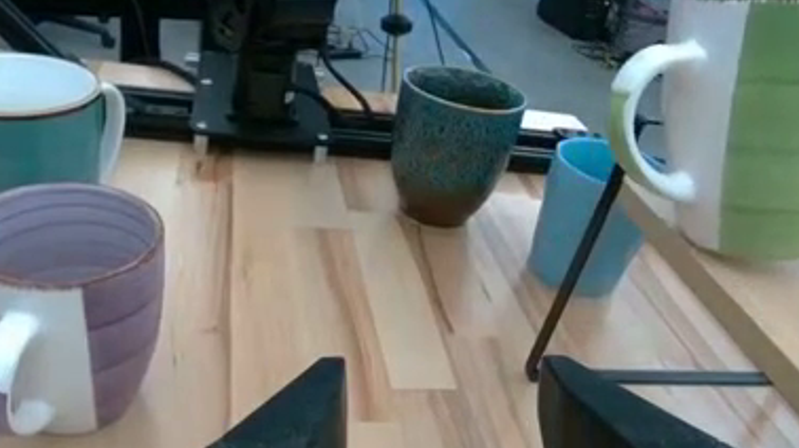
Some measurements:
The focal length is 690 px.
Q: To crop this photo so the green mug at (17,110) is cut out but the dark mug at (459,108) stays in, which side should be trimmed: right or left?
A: left
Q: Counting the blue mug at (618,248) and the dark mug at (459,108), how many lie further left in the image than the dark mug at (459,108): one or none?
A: none
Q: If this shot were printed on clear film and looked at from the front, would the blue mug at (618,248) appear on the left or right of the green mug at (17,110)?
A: right
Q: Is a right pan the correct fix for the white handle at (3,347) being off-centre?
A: no
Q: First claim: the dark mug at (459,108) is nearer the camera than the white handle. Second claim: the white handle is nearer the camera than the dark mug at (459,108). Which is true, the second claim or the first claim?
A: the second claim
